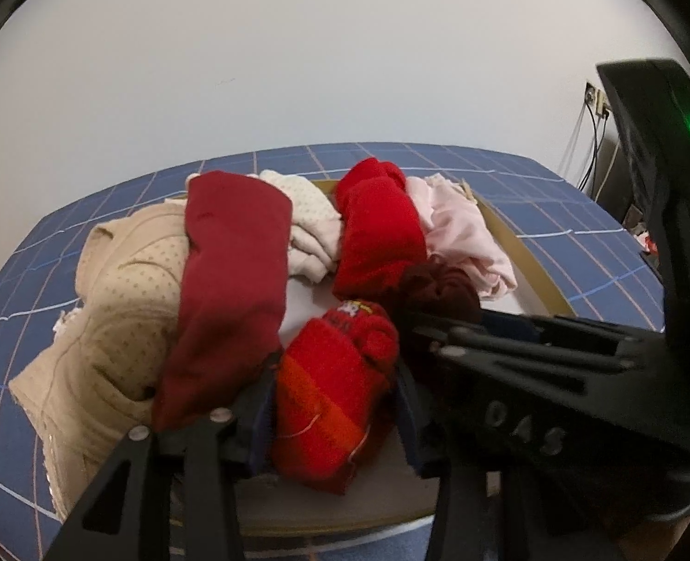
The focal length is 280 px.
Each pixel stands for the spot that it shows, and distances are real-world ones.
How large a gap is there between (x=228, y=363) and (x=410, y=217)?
0.409 feet

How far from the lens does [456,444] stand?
0.202ft

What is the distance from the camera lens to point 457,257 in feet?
0.536

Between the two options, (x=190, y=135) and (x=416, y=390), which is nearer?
(x=416, y=390)

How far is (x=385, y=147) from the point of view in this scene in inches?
18.11

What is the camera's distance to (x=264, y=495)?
0.094 m

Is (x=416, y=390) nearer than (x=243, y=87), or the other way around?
(x=416, y=390)

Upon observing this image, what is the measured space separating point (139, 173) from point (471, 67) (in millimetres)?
756

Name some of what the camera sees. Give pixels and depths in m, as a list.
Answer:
- beige dotted bra [123, 307]: 0.082 m
- plain white wall [294, 67]: 0.412 m

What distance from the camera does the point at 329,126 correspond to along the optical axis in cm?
51.3

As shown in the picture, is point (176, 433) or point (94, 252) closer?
point (176, 433)

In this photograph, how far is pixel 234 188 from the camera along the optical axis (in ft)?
0.433

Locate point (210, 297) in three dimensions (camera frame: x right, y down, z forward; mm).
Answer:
(-50, 6, 97)

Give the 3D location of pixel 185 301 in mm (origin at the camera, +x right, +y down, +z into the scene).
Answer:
(-61, 8, 96)

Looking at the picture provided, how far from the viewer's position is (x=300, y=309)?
0.170m

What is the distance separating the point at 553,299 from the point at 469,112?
0.581m

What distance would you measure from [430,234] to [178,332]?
154 mm

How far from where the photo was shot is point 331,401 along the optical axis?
8.8 centimetres
